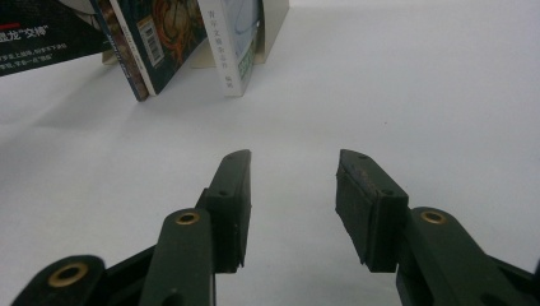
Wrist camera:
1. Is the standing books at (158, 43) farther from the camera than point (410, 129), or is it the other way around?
standing books at (158, 43)
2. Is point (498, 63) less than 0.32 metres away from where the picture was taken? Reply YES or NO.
YES
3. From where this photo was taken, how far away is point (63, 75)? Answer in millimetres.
350
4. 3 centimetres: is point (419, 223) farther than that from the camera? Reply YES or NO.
YES
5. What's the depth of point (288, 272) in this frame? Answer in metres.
0.132
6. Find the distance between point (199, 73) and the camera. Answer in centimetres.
27.9
